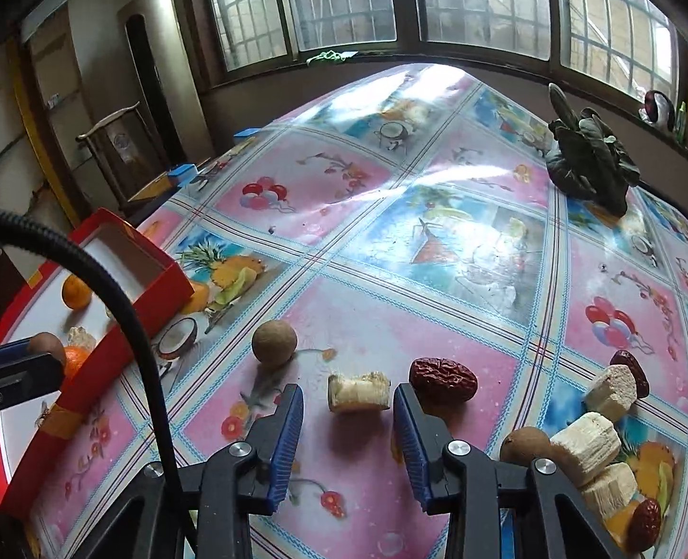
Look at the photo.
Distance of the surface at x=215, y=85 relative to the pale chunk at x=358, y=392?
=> approx. 2.073 m
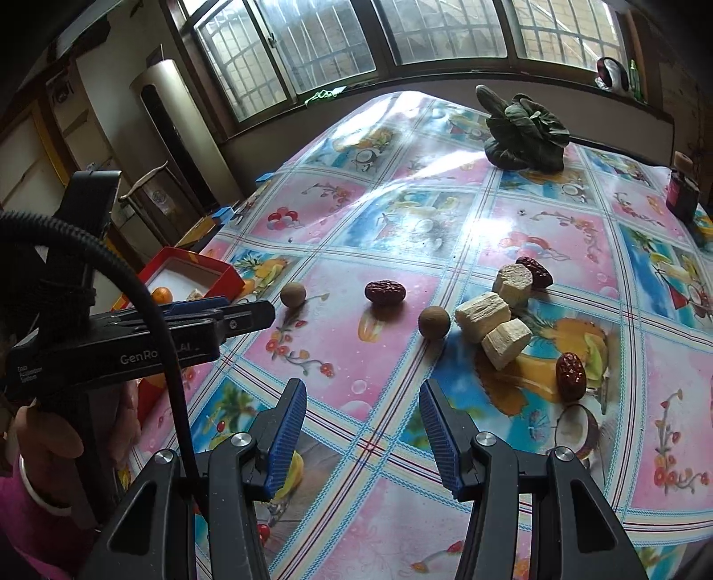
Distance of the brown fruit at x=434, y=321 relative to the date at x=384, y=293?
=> approx. 0.047 m
